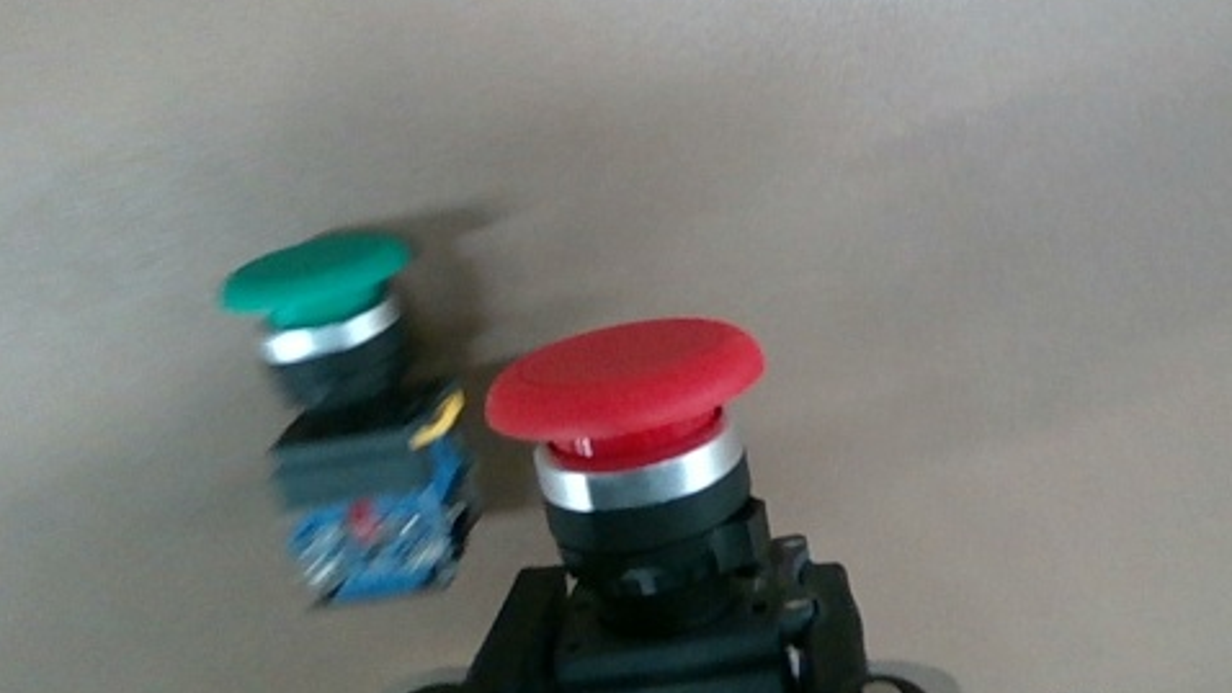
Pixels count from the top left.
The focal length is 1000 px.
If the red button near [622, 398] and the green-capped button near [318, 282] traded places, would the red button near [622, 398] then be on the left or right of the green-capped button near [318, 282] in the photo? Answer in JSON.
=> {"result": "left"}
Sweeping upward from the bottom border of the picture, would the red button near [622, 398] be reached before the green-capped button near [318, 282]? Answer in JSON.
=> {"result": "yes"}
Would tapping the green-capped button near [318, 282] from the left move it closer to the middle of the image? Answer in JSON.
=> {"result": "yes"}
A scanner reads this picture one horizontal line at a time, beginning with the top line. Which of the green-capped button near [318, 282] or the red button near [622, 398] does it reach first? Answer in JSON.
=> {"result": "the green-capped button"}
